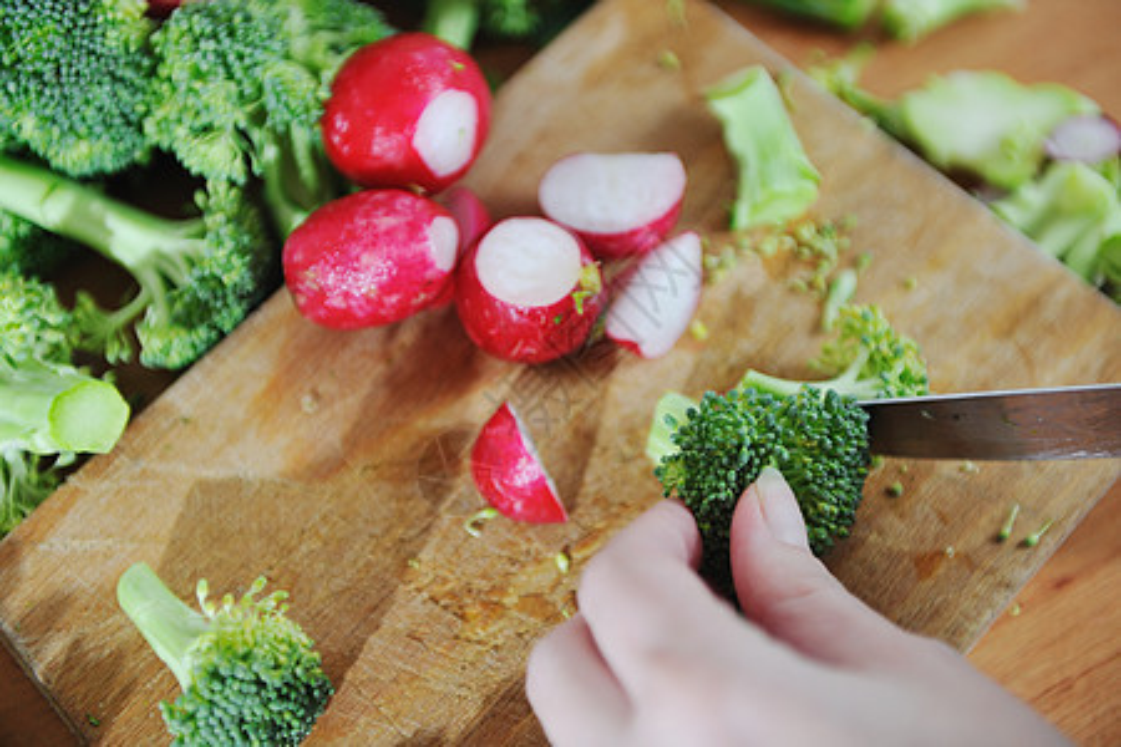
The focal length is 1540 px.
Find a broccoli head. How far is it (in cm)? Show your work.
Location: (758, 444)
Edges: (658, 479), (868, 446)
Size in pixels = √((868 - 658)² + (479 - 446)²) = 213 px
Actual size ≈ 4.1 cm
Depth = focal length · actual size / size in pixels = 1540 · 4.1 / 213 = 29.6 cm
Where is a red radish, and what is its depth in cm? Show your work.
Location: (369, 257)
Edges: (287, 285), (457, 232)
Size in pixels = √((457 - 287)² + (285 - 232)²) = 178 px
Actual size ≈ 3.7 cm
Depth = focal length · actual size / size in pixels = 1540 · 3.7 / 178 = 32.0 cm
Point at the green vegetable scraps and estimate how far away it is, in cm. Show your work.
Location: (763, 150)
Edges: (738, 70), (783, 222)
Size in pixels = √((783 - 738)² + (222 - 70)²) = 159 px
Actual size ≈ 3.6 cm
Depth = focal length · actual size / size in pixels = 1540 · 3.6 / 159 = 34.9 cm
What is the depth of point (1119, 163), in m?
0.369
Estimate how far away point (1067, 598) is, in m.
0.338
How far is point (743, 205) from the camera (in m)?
0.350
